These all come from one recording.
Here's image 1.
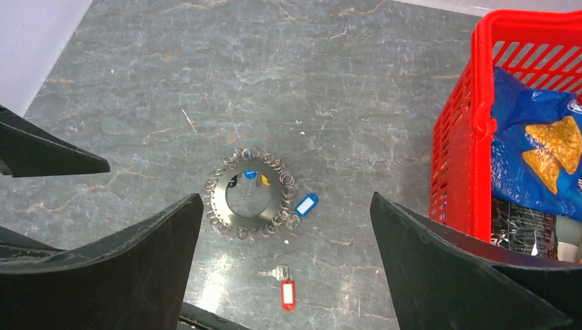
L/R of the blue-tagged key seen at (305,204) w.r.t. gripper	right
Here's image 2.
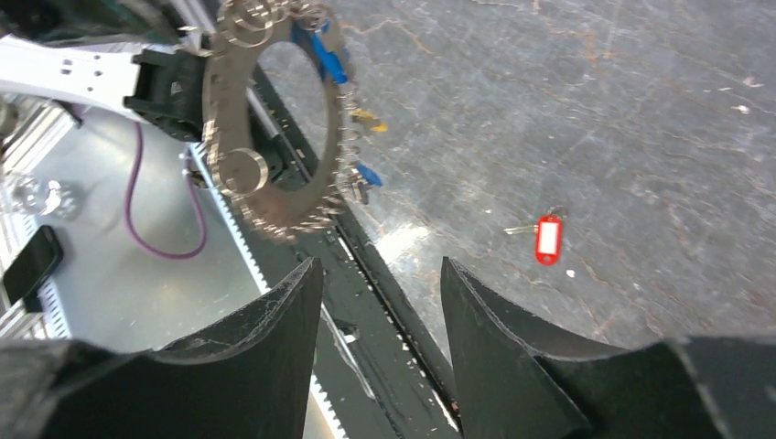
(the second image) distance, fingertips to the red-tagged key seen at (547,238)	282 mm
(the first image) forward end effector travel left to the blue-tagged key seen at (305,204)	199 mm
